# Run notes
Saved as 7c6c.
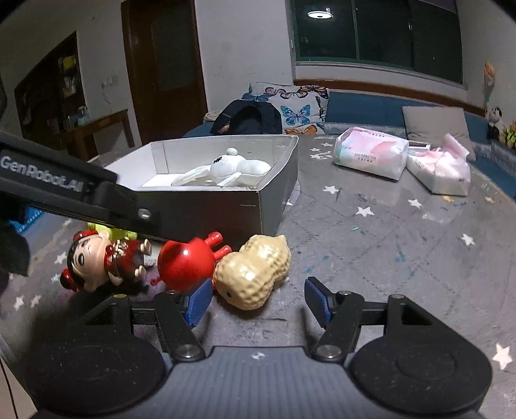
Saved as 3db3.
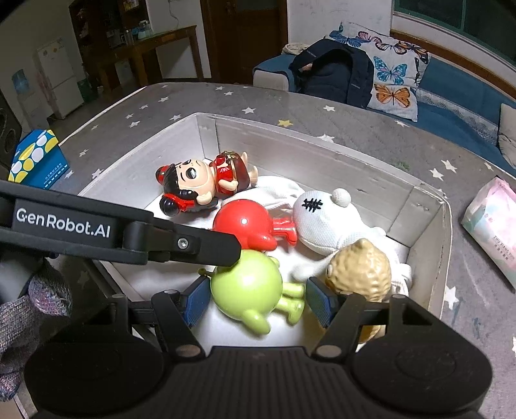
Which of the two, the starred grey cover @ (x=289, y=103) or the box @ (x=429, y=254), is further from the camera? starred grey cover
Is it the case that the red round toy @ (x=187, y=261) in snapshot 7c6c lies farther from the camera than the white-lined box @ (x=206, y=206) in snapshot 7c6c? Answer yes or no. No.
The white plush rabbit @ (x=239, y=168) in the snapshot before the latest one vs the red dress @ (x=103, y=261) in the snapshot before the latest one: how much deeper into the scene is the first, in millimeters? 124
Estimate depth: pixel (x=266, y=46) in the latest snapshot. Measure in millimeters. 1799
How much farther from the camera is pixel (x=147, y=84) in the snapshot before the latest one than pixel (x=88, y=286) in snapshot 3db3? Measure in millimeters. 1886
